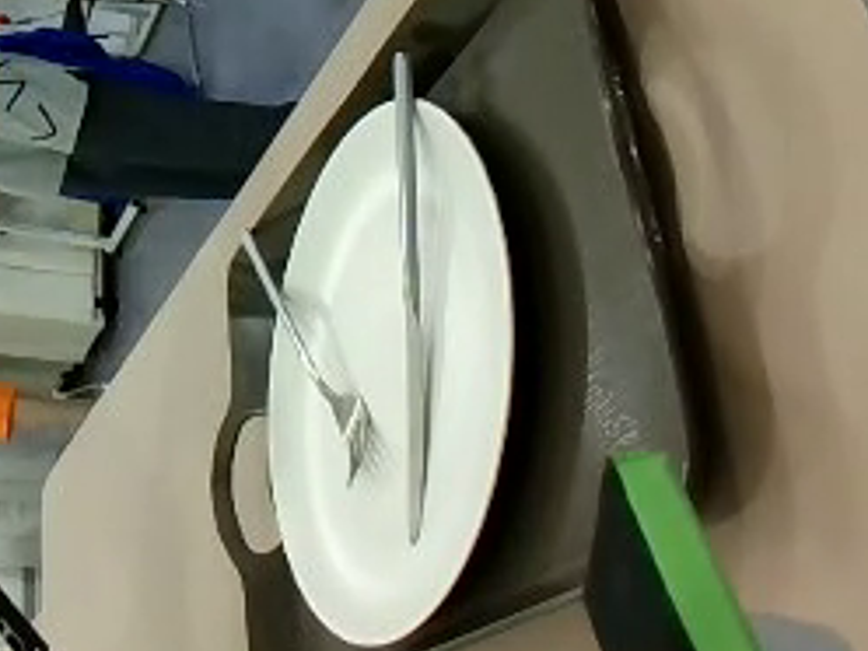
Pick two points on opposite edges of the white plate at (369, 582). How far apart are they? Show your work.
True span ~ 25.4 cm
Edge pixels: (392, 106), (392, 642)
Span in the image = 642 - 106 = 536 px
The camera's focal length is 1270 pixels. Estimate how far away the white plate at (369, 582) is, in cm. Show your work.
Depth = focal length * true span / span in the image = 1270 * 25.4 / 536 = 60.2 cm
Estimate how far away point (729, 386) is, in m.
0.40
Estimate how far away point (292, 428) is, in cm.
68.2
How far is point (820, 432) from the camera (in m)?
0.35
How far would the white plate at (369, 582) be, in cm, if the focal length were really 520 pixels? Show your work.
Depth = focal length * true span / span in the image = 520 * 25.4 / 536 = 24.6 cm
